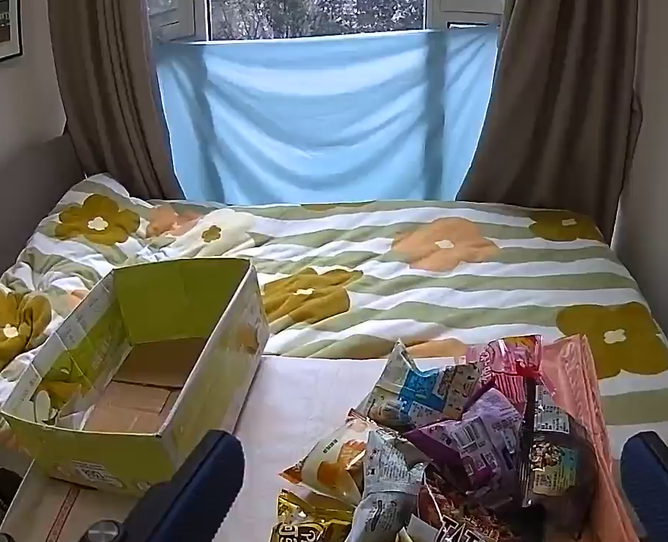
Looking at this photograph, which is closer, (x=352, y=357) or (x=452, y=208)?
(x=352, y=357)

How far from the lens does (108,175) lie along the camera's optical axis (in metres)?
1.564

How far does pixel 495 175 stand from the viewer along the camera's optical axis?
1.414m

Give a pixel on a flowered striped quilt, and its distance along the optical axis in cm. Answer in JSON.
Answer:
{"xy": [428, 264], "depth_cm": 109.1}

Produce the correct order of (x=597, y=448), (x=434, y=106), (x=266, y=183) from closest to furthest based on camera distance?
(x=597, y=448) < (x=434, y=106) < (x=266, y=183)

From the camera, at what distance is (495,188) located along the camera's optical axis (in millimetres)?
1444

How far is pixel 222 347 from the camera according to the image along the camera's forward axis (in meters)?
0.456

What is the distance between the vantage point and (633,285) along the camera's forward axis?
2.972 ft

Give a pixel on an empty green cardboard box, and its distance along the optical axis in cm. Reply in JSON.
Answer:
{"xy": [136, 386], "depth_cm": 56.5}

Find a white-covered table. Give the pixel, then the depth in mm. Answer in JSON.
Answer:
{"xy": [296, 395], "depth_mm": 527}

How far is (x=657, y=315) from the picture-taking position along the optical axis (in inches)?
38.30

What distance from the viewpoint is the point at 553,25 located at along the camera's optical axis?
3.622 ft

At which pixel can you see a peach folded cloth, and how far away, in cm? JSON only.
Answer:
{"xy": [604, 504], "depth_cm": 28.8}

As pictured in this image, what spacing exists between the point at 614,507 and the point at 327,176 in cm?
154.0

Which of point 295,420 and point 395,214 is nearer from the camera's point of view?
point 295,420

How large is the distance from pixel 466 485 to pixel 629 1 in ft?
4.702

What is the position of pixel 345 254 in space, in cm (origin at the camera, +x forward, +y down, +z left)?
(117.5, -4.2, -3.0)

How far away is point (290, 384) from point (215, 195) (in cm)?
141.4

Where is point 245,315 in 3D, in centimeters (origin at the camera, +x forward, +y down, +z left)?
(52.3, 5.1, 10.5)

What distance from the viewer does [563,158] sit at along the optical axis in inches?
52.30

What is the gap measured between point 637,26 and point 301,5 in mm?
1160
